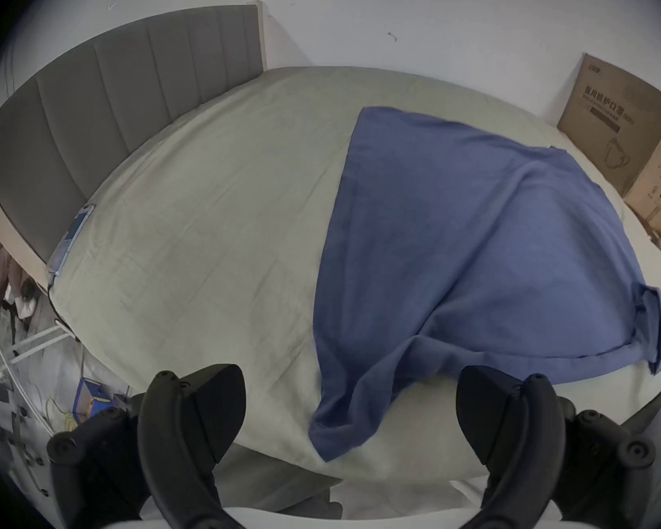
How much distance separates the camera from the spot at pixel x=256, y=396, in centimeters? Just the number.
13.1
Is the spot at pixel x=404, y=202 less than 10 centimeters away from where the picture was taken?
Nope.
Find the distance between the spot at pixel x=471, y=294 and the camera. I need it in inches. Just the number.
6.3
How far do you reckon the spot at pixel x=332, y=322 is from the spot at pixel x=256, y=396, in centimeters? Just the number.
7.3
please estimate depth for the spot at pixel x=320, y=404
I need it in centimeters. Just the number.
12.7
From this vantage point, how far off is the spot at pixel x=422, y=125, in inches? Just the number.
13.7
